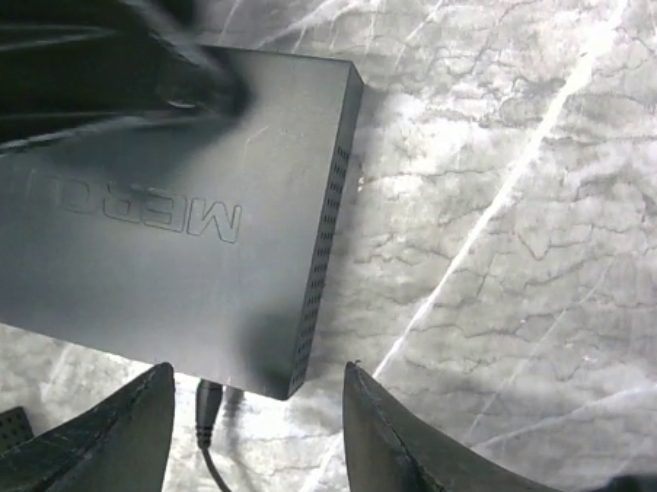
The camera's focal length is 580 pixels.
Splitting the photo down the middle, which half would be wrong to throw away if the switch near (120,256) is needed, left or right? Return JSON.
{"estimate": "left"}
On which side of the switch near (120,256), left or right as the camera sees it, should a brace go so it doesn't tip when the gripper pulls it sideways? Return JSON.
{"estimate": "right"}
